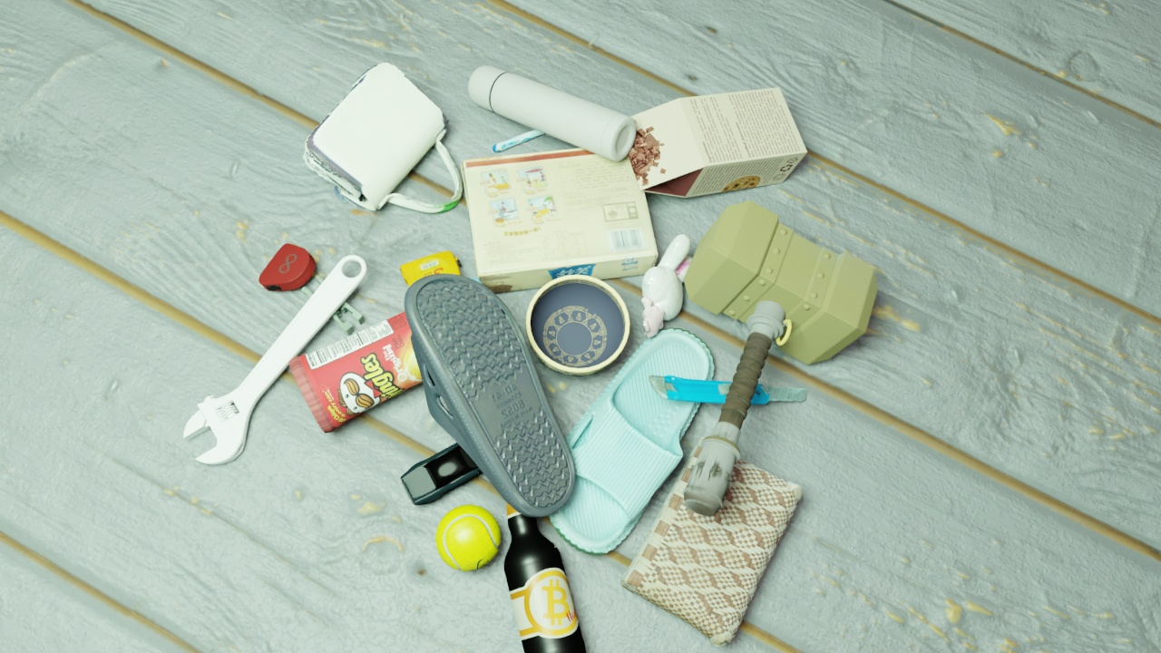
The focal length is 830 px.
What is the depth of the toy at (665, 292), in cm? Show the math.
Edge pixels: (670, 241), (658, 332)
Real span parallel to the image plane ≈ 10.4 cm
Span in pixels = √((670 - 658)² + (332 - 241)²) = 92 px
Distance from the camera = focal length · real span / span in pixels = 830 · 10.4 / 92 = 93.8 cm
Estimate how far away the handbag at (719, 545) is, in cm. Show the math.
Edge pixels: (751, 463), (676, 616)
Real span parallel to the image plane ≈ 17.8 cm
Span in pixels = √((751 - 676)² + (616 - 463)²) = 170 px
Distance from the camera = focal length · real span / span in pixels = 830 · 17.8 / 170 = 86.9 cm
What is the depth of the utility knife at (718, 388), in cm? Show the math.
Edge pixels: (651, 384), (806, 399)
Real span parallel to the image plane ≈ 17.0 cm
Span in pixels = √((806 - 651)² + (399 - 384)²) = 156 px
Distance from the camera = focal length · real span / span in pixels = 830 · 17.0 / 156 = 90.4 cm
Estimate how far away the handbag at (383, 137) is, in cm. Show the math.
Edge pixels: (338, 103), (456, 205)
Real span parallel to the image plane ≈ 18.5 cm
Span in pixels = √((456 - 338)² + (205 - 103)²) = 156 px
Distance from the camera = focal length · real span / span in pixels = 830 · 18.5 / 156 = 98.4 cm
